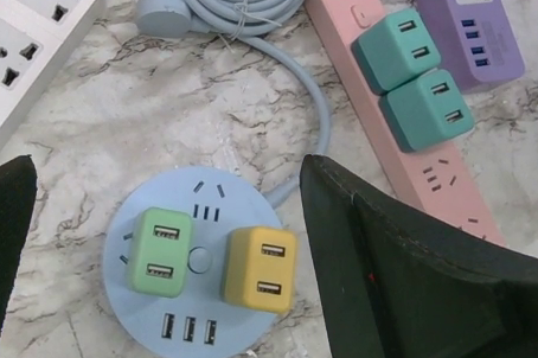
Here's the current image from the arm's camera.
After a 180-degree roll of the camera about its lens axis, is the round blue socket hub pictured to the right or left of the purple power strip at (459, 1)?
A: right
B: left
A
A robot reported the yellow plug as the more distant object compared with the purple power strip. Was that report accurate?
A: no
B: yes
A
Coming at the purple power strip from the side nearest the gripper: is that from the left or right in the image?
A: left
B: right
A
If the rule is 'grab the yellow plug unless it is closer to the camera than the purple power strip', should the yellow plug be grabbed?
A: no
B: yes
A
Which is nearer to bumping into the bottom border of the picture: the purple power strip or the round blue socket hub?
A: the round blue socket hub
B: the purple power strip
A
